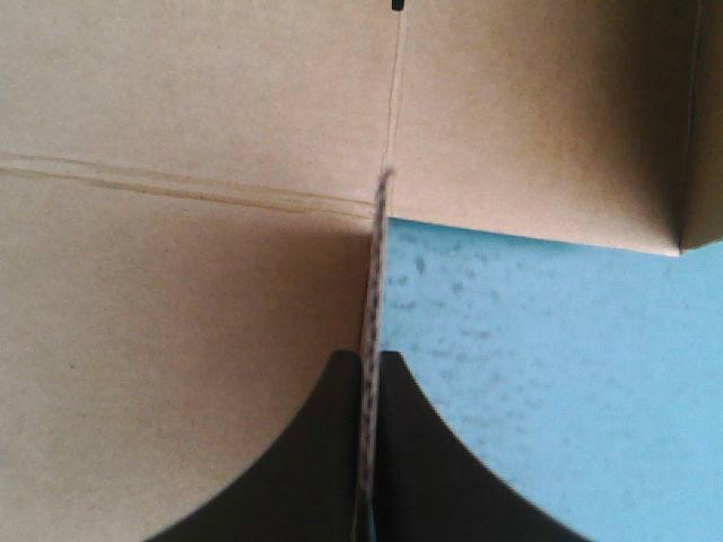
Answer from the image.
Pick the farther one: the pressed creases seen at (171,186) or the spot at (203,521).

The pressed creases seen at (171,186)

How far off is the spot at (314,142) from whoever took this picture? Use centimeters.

Approx. 17.6 centimeters

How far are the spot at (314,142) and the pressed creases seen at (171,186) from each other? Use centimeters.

Approx. 4.5 centimeters

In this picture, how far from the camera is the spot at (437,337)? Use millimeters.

Approx. 191 millimeters

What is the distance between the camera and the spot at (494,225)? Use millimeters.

Approx. 190 millimeters

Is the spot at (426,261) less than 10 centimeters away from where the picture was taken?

No

